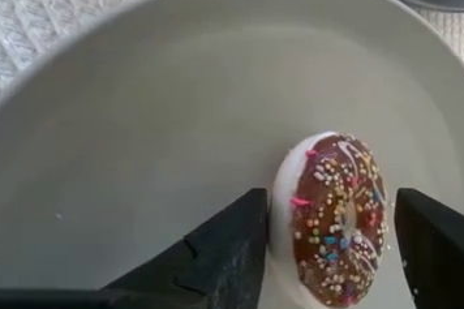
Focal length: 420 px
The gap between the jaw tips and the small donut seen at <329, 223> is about 0.7 cm.
